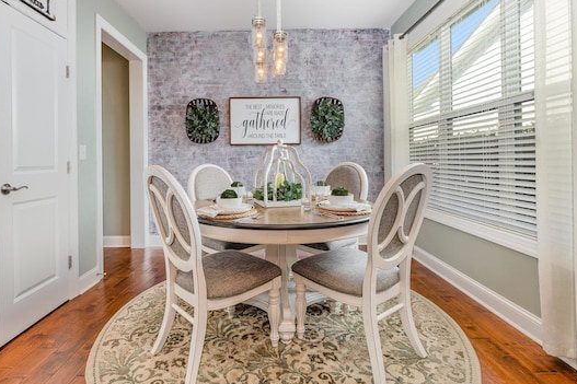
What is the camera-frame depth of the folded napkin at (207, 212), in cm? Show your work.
Edge pixels: (196, 211), (220, 211)
Physical size parallel to the image plane ≈ 12.8 cm
Size in pixels = 220 - 196 = 24 px
Focal length ≈ 310 px
Depth = focal length · physical size / size in pixels = 310 · 12.8 / 24 = 165.3 cm
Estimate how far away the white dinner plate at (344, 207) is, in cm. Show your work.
Edge pixels: (317, 206), (371, 207)
Physical size parallel to the image plane ≈ 29.3 cm
Size in pixels = √((371 - 317)² + (207 - 206)²) = 54 px
Depth = focal length · physical size / size in pixels = 310 · 29.3 / 54 = 168.2 cm
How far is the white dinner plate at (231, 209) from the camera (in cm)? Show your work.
Edge pixels: (214, 209), (253, 205)
Physical size parallel to the image plane ≈ 20.5 cm
Size in pixels = √((253 - 214)² + (209 - 205)²) = 39 px
Depth = focal length · physical size / size in pixels = 310 · 20.5 / 39 = 162.9 cm
